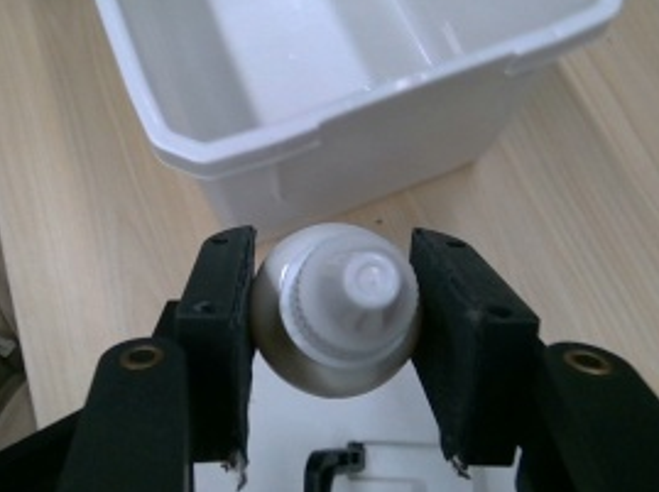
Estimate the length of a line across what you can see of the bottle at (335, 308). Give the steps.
Actual span ≈ 2.9 cm
Opposite edges: (335, 223), (335, 397)
Span in pixels = 397 − 223 = 174 px
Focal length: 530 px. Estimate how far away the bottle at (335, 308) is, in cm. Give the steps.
Depth = focal length × actual span ÷ span in pixels = 530 × 2.9 ÷ 174 = 8.8 cm
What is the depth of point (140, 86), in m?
0.169
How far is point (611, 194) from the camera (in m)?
0.302
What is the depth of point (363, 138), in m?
0.207
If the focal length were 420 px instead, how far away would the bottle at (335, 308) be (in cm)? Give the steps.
Depth = focal length × actual span ÷ span in pixels = 420 × 2.9 ÷ 174 = 7.0 cm
